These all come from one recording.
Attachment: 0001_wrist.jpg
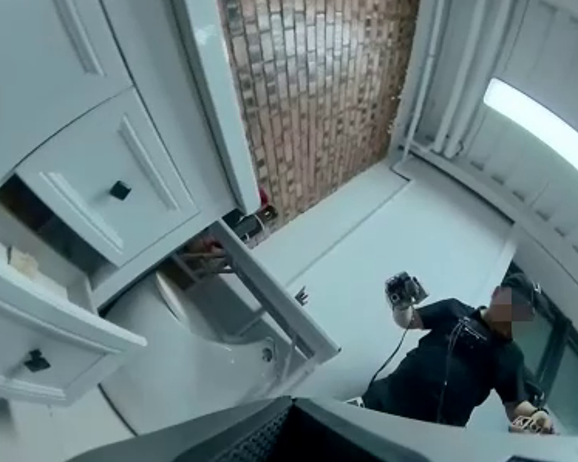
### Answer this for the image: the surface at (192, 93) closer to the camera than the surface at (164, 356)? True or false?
True.

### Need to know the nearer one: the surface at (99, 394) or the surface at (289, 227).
The surface at (99, 394).

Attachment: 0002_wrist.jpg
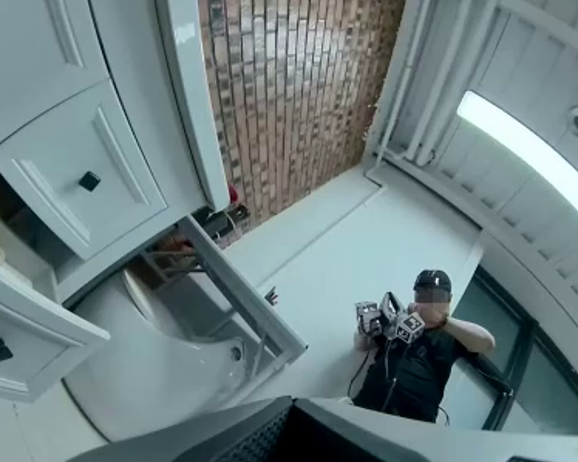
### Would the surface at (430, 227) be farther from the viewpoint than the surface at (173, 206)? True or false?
True.

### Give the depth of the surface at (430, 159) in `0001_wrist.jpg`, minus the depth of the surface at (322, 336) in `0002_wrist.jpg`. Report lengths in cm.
69.6 cm.

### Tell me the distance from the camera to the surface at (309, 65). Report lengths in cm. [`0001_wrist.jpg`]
Roughly 100.9 cm.

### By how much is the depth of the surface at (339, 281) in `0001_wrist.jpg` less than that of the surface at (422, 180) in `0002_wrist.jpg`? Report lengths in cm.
58.7 cm.

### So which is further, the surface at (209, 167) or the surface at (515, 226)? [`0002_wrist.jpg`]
The surface at (515, 226).

